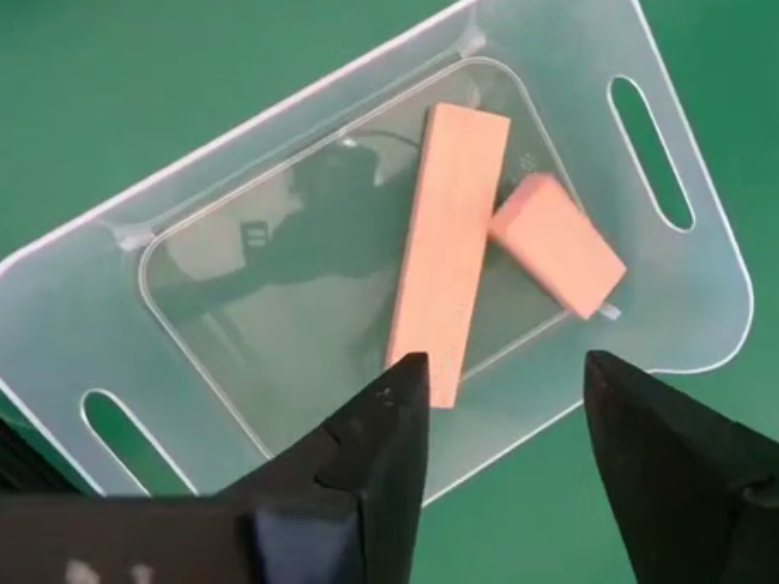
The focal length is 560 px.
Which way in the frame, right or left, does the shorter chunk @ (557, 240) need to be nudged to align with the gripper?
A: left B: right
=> A
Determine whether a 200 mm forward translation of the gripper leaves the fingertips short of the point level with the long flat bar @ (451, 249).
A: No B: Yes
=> A
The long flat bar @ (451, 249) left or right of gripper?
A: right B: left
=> B
